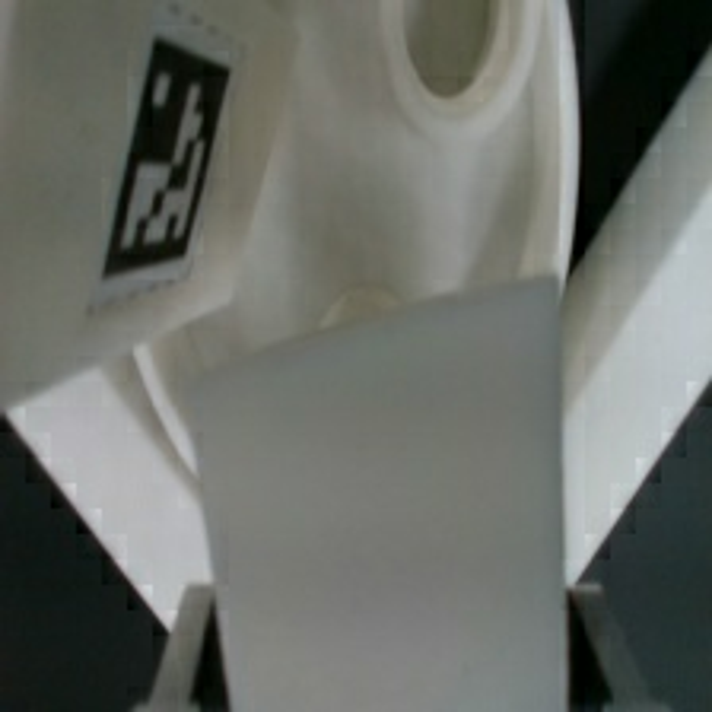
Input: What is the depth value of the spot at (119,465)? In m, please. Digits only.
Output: 0.118
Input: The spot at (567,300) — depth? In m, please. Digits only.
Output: 0.131
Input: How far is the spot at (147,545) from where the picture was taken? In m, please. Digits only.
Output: 0.121
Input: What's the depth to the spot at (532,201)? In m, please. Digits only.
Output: 0.121
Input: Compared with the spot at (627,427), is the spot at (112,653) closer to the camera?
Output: No.
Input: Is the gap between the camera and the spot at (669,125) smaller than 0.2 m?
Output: Yes.
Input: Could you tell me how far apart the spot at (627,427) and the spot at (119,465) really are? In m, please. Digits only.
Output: 0.117
